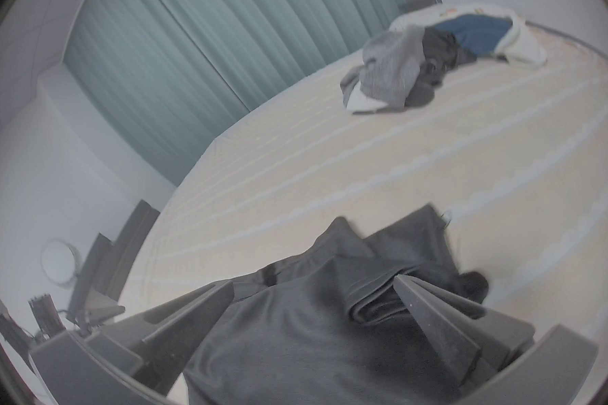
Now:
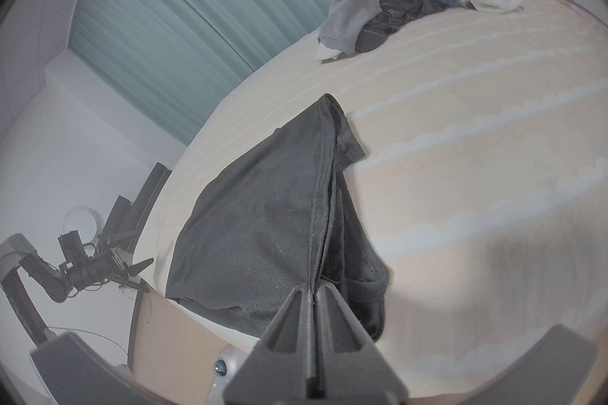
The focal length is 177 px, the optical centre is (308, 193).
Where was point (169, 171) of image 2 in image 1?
[154, 211]
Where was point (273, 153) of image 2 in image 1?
[355, 270]
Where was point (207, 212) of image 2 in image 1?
[237, 340]
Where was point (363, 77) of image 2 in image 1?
[438, 147]
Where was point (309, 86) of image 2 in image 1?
[352, 146]
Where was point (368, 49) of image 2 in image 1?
[417, 104]
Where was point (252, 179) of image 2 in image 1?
[325, 312]
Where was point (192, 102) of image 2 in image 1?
[182, 139]
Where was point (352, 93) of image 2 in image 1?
[436, 172]
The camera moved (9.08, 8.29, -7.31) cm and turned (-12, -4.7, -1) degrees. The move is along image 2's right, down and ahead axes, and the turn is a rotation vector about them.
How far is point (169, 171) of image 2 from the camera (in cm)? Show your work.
Match in image 1: (154, 211)
Lens distortion: too large to triangulate
Estimated depth ~ 200.1 cm
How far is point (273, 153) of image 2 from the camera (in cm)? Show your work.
Match in image 1: (355, 270)
Lens distortion: small
Corrected for the turn = (355, 270) rotated by (12, 4.7, 1) degrees = (366, 231)
Disparity in x = 366 - 273 = 93 px
Pixels from centre = 366 - 308 = 58 px
Depth = (focal length * move right - pixels from centre * move ahead) / disparity = (177 * 9.08 - 58 * (-7.31)) / 93 = (1607.16 - (-423.98)) / 93 = 2031.14 / 93 = 21.8 cm
